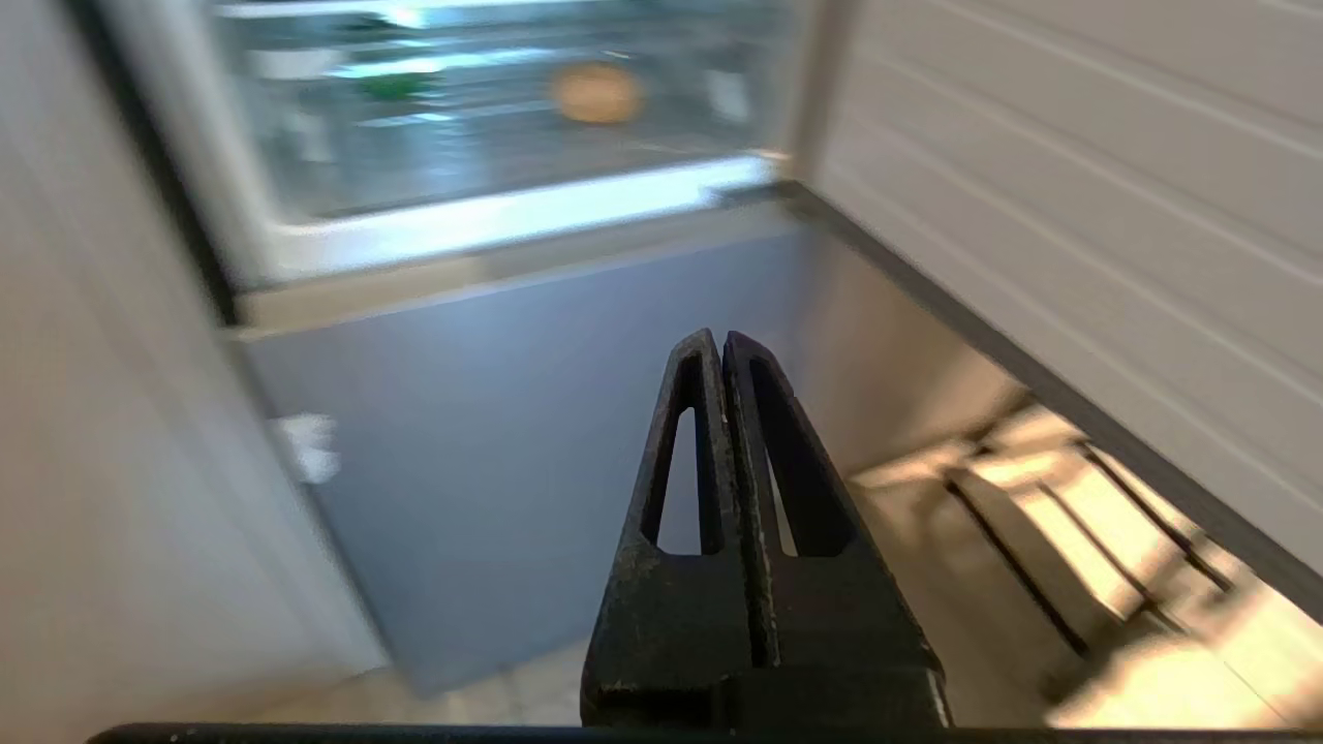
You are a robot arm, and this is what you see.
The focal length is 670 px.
length of the potato (inches) ... 3
distance camera to the potato (inches) ... 25
depth to the green pepper (inches) ... 22
the potato distance from the green pepper (inches) ... 7
